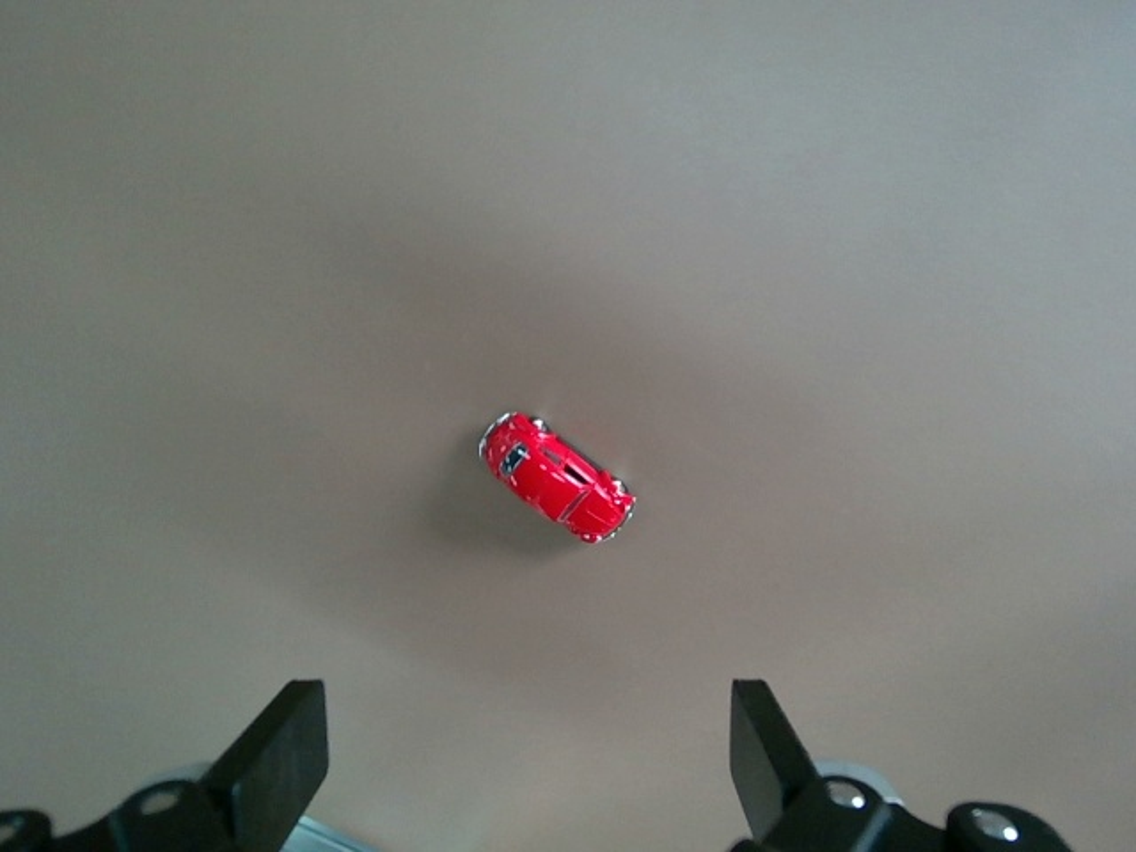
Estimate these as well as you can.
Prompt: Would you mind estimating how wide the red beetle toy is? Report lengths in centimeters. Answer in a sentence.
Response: The span of the red beetle toy from edge to edge is 5 centimeters.

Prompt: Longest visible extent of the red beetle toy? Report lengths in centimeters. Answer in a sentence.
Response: Judging from the image, the red beetle toy is about 11 centimeters long.

